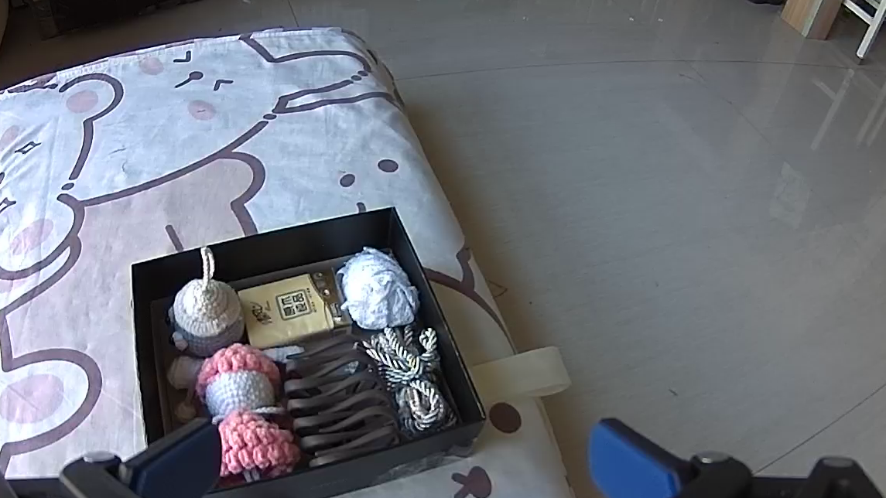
Q1. What is the depth value of the black box located at (144, 357)?
(A) 35 cm
(B) 8 cm
(C) 17 cm
(D) 4 cm
A1. (A) 35 cm

Q2. What is the depth value of the white yarn ball located at (380, 295)?
(A) 187 cm
(B) 410 cm
(C) 85 cm
(D) 39 cm
A2. (D) 39 cm

Q3. What is the depth value of the cartoon-print cloth located at (12, 210)?
(A) 26 cm
(B) 93 cm
(C) 49 cm
A3. (C) 49 cm

Q4. What is the depth value of the tan packet located at (291, 315)?
(A) 41 cm
(B) 28 cm
A4. (A) 41 cm

Q5. To pick up the white yarn ball located at (380, 295), how wide is it across?
(A) 3 cm
(B) 5 cm
A5. (B) 5 cm

